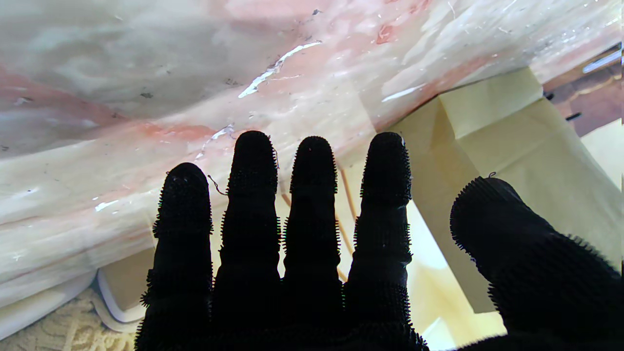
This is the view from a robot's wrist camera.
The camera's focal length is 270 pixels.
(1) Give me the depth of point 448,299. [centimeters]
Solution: 67.7
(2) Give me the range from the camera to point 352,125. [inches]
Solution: 10.3
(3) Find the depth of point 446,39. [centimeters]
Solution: 16.1
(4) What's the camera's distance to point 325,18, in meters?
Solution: 0.096
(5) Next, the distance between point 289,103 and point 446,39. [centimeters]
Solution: 10.4
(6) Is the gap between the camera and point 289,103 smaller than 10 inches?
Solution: Yes.
